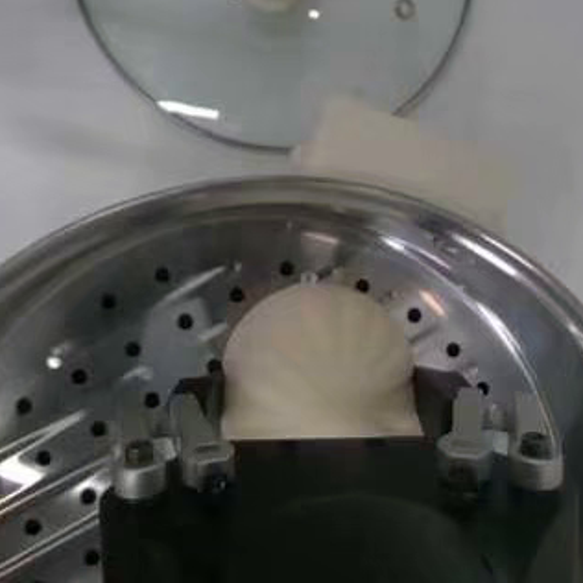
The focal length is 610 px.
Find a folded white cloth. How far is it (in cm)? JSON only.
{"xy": [404, 154], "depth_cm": 23.2}
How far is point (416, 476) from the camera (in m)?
0.151
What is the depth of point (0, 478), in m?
0.247
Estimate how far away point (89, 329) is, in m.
0.256
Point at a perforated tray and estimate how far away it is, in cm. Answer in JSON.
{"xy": [80, 403], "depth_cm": 25.4}
